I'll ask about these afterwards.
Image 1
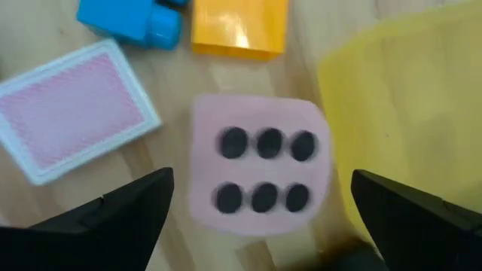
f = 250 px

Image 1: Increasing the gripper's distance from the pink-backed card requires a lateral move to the right.
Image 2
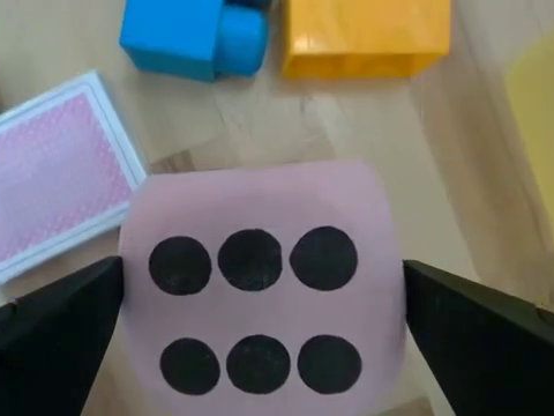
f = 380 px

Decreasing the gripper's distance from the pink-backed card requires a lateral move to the left.
